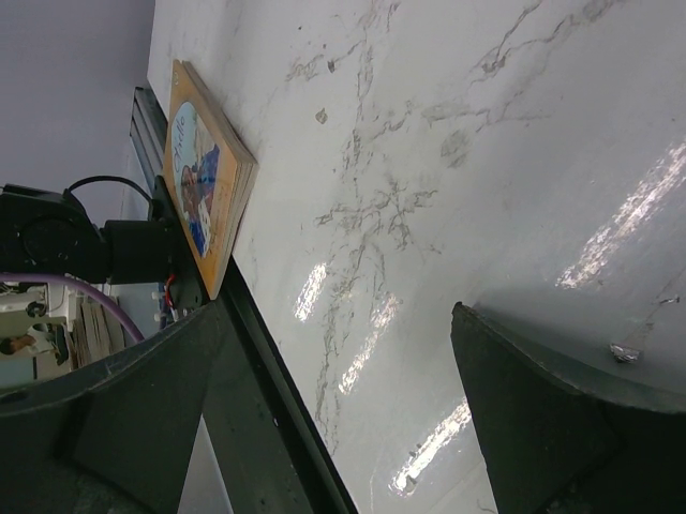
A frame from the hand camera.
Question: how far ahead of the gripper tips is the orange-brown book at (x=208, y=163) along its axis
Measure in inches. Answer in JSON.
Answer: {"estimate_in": 7.6}

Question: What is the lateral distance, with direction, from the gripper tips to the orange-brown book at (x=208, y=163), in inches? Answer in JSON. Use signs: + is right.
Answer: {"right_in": -4.0}

